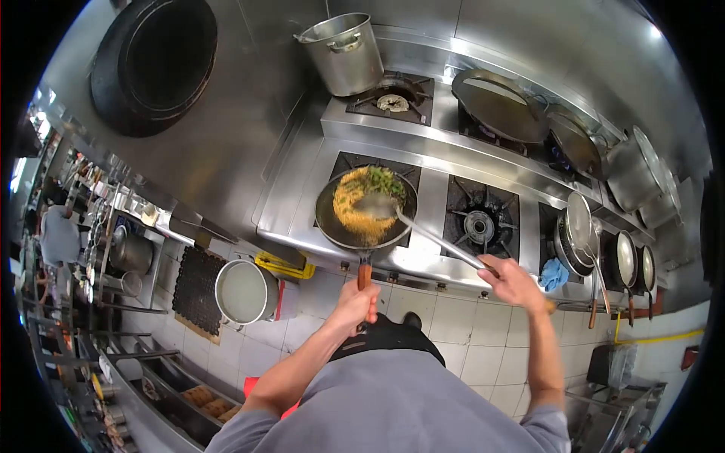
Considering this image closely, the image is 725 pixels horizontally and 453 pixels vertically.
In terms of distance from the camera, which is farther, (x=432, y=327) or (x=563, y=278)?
(x=432, y=327)

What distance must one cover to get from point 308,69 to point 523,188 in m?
0.986

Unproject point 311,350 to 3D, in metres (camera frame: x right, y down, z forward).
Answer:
(-0.090, 0.205, 0.341)

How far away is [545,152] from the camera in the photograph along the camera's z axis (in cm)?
71.6

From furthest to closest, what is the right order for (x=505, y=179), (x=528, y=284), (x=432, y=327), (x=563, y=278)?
(x=432, y=327), (x=505, y=179), (x=563, y=278), (x=528, y=284)

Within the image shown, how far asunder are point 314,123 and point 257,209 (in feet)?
1.405

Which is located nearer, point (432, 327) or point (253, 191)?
point (253, 191)

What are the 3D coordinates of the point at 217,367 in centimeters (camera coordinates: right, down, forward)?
(-107.7, 101.4, 120.6)

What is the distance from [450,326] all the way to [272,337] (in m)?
1.148

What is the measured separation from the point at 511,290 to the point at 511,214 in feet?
1.621

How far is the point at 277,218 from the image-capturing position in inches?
29.61

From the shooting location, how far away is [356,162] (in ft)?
2.645

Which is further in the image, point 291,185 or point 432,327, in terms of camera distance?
point 432,327

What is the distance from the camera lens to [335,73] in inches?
26.28

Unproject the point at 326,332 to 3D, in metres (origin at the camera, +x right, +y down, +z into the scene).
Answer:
(-0.063, 0.172, 0.351)

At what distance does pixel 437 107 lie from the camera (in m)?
0.773

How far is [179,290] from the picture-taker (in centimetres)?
137.1

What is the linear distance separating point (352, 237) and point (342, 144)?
414 mm

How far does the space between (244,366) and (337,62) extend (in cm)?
175.0

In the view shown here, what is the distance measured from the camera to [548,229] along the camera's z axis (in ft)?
2.423

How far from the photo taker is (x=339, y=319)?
361 millimetres

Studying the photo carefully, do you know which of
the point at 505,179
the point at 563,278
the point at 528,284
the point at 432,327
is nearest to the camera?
the point at 528,284

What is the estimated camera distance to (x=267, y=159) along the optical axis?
708 mm
